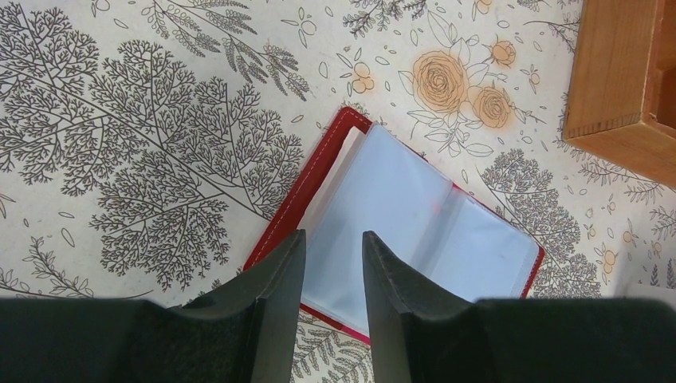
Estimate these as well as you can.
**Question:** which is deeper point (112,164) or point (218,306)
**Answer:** point (112,164)

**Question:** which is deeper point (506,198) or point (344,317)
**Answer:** point (506,198)

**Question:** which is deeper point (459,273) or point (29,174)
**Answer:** point (459,273)

